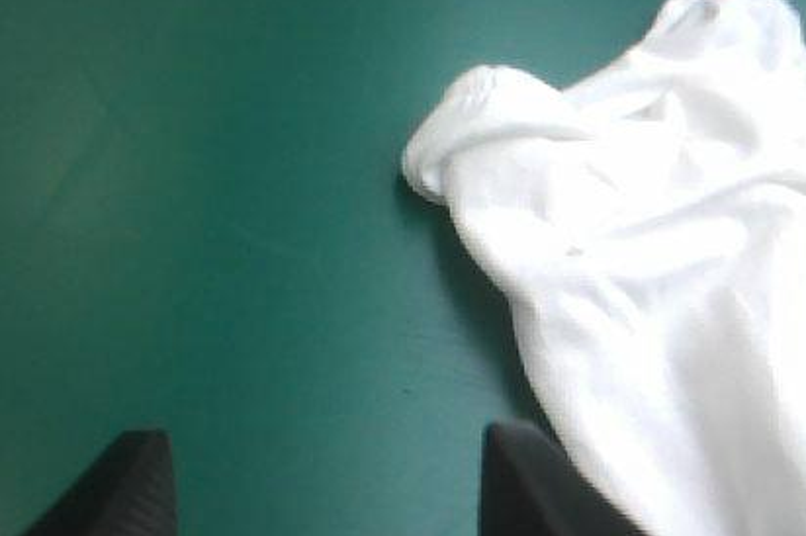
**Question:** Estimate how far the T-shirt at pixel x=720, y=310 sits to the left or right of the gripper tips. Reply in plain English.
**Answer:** About 11.8 centimetres right, I think.

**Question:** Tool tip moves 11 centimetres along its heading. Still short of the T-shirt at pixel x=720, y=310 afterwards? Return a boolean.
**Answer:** True

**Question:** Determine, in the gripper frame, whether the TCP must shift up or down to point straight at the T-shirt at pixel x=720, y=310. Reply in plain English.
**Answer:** You'd move down.

